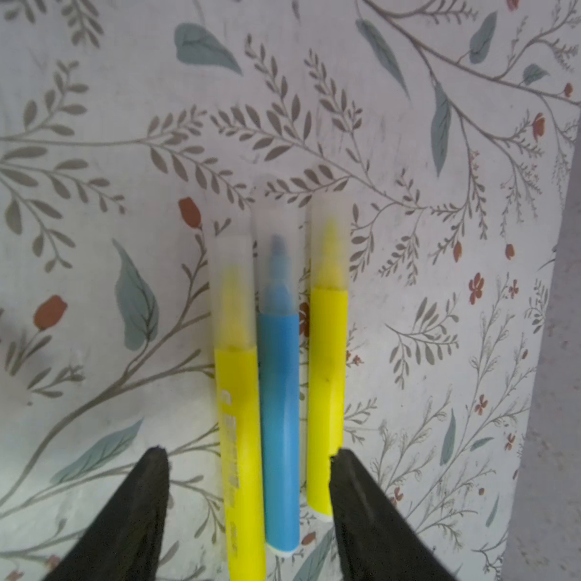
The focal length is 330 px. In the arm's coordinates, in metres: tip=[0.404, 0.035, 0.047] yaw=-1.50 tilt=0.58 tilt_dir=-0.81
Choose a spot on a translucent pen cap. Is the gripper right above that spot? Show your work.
Translucent pen cap: at (232, 247)
Where the gripper would land: (218, 428)
Offset right in the image ~ 0.009 m
Offset up in the image ~ 0.059 m
Image right, in the arm's axes = (cos(yaw), sin(yaw)) = (cos(-1.50), sin(-1.50)) = (0.071, -0.997)
Image up, in the arm's axes = (-sin(yaw), cos(yaw)) = (0.997, 0.071)
Move = offset right * image right + offset up * image up = 0.009 * (0.071, -0.997) + 0.059 * (0.997, 0.071) = (0.059, -0.005) m
New position = tip + move = (0.404, 0.035) + (0.059, -0.005) = (0.463, 0.030) m
Length of the move = sqrt(0.059**2 + (-0.005)**2) = 0.059 m
Lined up (within 0.02 m)? 0.059 >= 0.02, so no
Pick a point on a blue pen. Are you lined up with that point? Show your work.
Blue pen: at (277, 221)
Where the gripper would land: (218, 428)
Offset right in the image ~ 0.027 m
Offset up in the image ~ 0.068 m
Image right, in the arm's axes = (cos(yaw), sin(yaw)) = (cos(-1.50), sin(-1.50)) = (0.071, -0.997)
Image up, in the arm's axes = (-sin(yaw), cos(yaw)) = (0.997, 0.071)
Move = offset right * image right + offset up * image up = 0.027 * (0.071, -0.997) + 0.068 * (0.997, 0.071) = (0.070, -0.022) m
New position = tip + move = (0.404, 0.035) + (0.070, -0.022) = (0.474, 0.013) m
Length of the move = sqrt(0.070**2 + (-0.022)**2) = 0.073 m
Lined up (within 0.02 m)? 0.073 >= 0.02, so no
